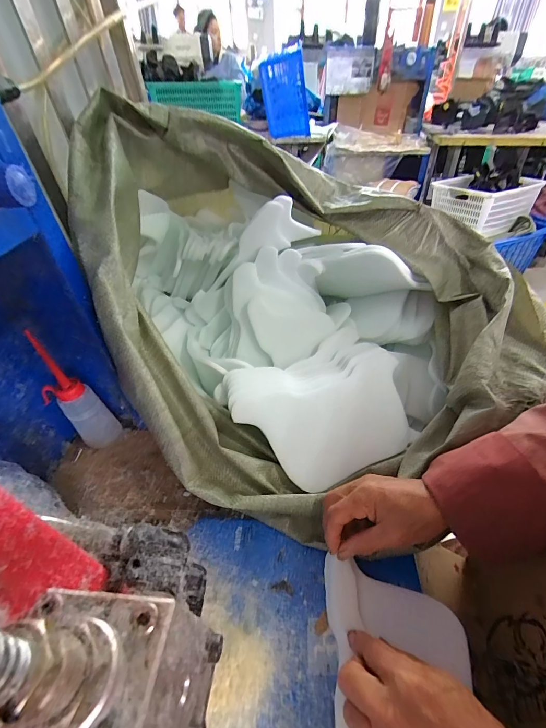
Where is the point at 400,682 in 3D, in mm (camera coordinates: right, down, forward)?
(91, 228, 215)

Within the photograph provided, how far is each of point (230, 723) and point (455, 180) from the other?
2342 mm

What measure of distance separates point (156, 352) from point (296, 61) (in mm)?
2393

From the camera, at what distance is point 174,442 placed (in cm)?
36.8

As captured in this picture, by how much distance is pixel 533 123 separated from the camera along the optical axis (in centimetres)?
205.5

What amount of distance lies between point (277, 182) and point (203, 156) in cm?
11.9

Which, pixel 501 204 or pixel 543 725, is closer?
pixel 543 725

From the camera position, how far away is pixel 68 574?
9.5 cm

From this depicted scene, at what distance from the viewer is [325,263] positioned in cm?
55.5

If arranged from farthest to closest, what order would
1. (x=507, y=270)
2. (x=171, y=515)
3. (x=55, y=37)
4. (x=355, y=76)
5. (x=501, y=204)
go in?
1. (x=355, y=76)
2. (x=501, y=204)
3. (x=55, y=37)
4. (x=507, y=270)
5. (x=171, y=515)

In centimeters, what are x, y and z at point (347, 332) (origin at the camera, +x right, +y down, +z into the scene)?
(12.5, -5.0, 56.2)

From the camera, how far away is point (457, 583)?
0.386 metres

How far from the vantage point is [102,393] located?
522 millimetres

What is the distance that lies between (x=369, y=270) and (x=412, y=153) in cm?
203.6

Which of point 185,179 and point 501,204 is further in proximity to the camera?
point 501,204

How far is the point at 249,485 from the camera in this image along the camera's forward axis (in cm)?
40.4

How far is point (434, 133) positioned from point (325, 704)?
2.709 metres

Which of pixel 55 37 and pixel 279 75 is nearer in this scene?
pixel 55 37

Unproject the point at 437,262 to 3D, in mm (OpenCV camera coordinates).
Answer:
(270, -163, 552)

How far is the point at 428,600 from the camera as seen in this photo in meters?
0.318

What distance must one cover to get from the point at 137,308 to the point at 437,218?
47.6 centimetres

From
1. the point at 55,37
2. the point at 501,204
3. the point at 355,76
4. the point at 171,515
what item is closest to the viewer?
the point at 171,515

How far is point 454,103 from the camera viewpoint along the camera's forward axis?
86.46 inches
